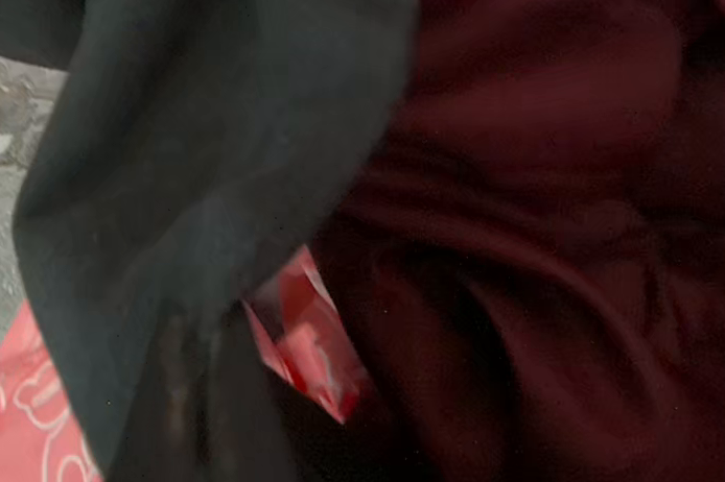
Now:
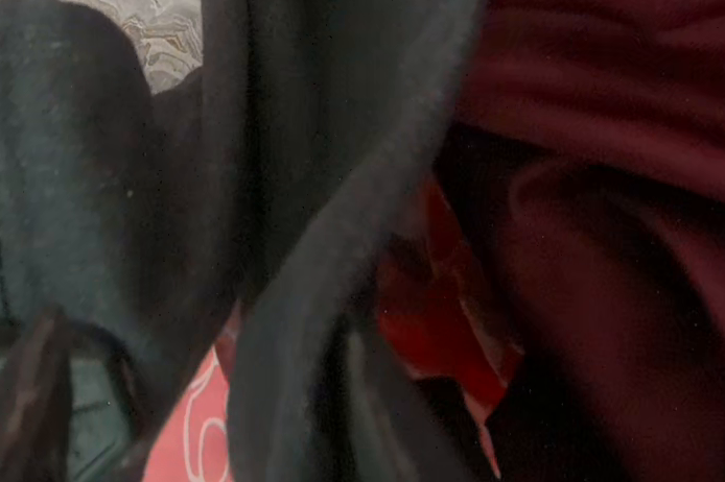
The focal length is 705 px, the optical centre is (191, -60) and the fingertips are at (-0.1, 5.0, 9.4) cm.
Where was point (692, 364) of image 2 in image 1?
[485, 389]
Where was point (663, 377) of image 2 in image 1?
[465, 398]
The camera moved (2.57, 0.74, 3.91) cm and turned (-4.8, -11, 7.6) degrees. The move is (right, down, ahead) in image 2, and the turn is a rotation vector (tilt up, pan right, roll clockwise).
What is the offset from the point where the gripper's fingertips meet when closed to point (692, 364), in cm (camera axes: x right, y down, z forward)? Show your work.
Same point in image 1: (485, 389)
Lens distortion: small, but non-square pixels can throw off triangulation
Depth by eye ≈ 11.9 cm
Right of the camera ≈ 8.5 cm
Down from the camera ≈ 6.7 cm
Offset = (right, down, depth) - fingertips = (8.5, 6.7, 11.9) - (-0.1, 5.0, 9.4) = (8.6, 1.7, 2.5) cm
If I closed now, would that point be between the fingertips? no
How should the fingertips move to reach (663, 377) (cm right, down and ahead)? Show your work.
Same point in image 1: (465, 398)
Lens distortion: small, but non-square pixels can throw off triangulation
Depth by eye ≈ 12.0 cm
Right of the camera ≈ 8.1 cm
Down from the camera ≈ 7.0 cm
Offset = (right, down, depth) - fingertips = (8.1, 7.0, 12.0) - (-0.1, 5.0, 9.4) = (8.2, 2.0, 2.6) cm
If I closed now, would that point be between the fingertips? no
